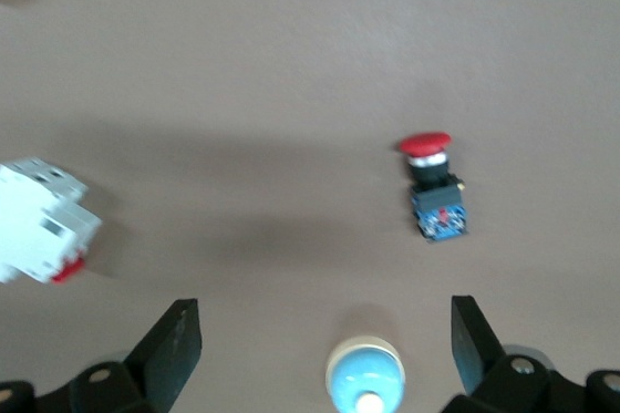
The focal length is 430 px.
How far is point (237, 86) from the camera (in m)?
0.324
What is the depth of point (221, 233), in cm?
33.8
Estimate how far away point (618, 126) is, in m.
0.347
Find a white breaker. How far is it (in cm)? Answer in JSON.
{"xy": [44, 229], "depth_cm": 29.4}
